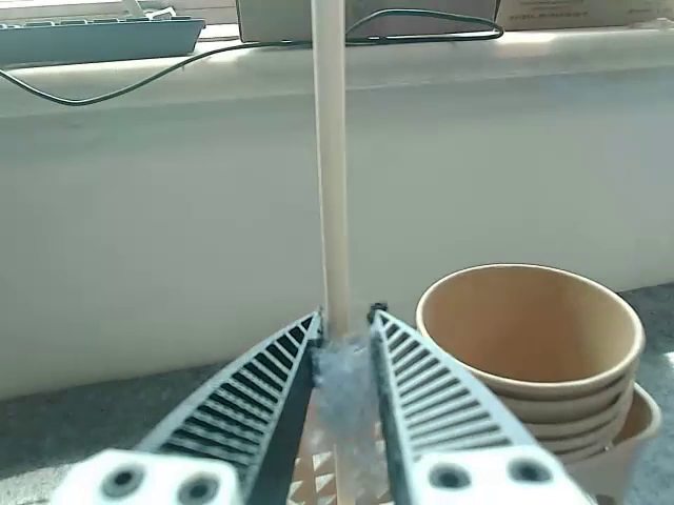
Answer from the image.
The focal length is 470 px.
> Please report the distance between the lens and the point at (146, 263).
420 mm
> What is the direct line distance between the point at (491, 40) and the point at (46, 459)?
471 mm
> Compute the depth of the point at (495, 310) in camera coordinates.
210 mm
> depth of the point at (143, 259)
418 mm
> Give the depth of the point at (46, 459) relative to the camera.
369 mm
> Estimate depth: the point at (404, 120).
409 mm
